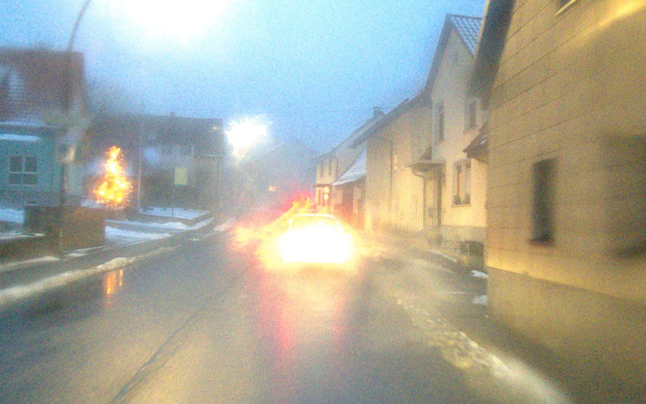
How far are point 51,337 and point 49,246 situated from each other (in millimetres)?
9457

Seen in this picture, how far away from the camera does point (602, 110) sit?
5.71 meters

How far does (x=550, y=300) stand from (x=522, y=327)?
101 centimetres

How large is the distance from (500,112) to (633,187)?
3599 mm

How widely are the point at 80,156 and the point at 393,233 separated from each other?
18166 mm

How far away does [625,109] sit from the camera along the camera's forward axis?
17.8ft

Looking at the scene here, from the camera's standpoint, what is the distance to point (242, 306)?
394 inches

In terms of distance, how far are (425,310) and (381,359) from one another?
3081mm

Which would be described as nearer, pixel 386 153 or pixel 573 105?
pixel 573 105

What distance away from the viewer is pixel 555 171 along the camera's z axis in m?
7.12

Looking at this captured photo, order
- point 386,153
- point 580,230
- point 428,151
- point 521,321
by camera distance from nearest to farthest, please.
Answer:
point 580,230, point 521,321, point 428,151, point 386,153

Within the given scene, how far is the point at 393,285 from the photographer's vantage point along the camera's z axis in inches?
522

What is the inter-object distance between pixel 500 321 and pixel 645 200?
11.5 ft

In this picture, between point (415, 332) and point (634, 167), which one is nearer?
point (634, 167)

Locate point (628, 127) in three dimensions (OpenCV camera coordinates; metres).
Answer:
(2.52, -0.58, 5.30)

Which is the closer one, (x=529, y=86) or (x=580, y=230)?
(x=580, y=230)

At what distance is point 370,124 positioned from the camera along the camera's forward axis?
57.6 m

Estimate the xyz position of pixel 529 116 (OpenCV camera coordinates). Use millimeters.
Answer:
(2459, -972, 7652)

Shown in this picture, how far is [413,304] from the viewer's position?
10268 millimetres

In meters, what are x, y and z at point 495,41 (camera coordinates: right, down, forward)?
(2.36, -2.10, 8.80)

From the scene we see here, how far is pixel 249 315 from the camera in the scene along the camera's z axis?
950 centimetres

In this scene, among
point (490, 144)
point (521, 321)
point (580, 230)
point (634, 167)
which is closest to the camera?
point (634, 167)

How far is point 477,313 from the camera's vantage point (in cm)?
933
